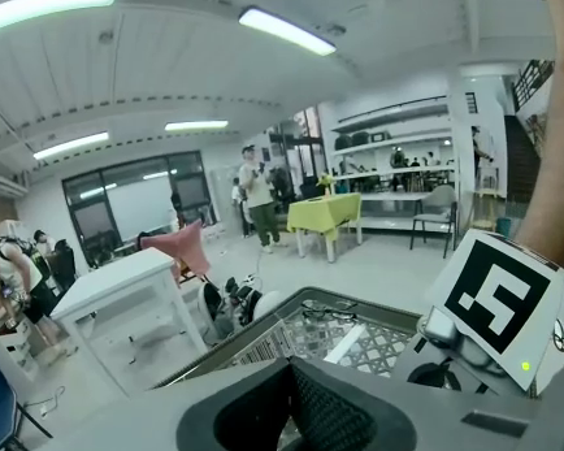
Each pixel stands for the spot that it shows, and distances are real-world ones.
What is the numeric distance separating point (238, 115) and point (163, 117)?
151.6 cm

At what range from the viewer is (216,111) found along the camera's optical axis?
3457 millimetres

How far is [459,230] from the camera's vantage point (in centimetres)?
236.1

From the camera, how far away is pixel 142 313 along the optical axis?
2.582ft

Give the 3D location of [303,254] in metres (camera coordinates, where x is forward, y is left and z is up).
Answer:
(2.709, -0.301, -0.395)

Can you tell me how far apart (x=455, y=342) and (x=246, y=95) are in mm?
4261

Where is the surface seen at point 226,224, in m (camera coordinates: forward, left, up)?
(5.204, 1.475, 0.057)

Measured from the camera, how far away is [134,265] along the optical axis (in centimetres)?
90.3

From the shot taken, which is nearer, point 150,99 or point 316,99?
point 150,99

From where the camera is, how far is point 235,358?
1.224 feet

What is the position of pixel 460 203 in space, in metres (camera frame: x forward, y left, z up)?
(2.288, -2.557, 0.426)

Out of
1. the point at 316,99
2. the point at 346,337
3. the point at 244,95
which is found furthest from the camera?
the point at 316,99

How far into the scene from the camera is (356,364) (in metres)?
0.303

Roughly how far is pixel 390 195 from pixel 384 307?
289.1cm

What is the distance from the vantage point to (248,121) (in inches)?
180.44

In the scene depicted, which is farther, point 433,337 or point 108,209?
point 108,209

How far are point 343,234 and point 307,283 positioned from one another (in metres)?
1.742

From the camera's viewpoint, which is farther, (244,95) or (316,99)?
(316,99)

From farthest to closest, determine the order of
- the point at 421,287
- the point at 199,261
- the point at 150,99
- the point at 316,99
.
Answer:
the point at 316,99 → the point at 150,99 → the point at 199,261 → the point at 421,287

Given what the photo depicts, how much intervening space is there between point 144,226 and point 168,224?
0.584 metres

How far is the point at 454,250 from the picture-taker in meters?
1.948

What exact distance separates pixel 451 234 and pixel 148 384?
3.771m

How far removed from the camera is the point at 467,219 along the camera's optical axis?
7.382 ft
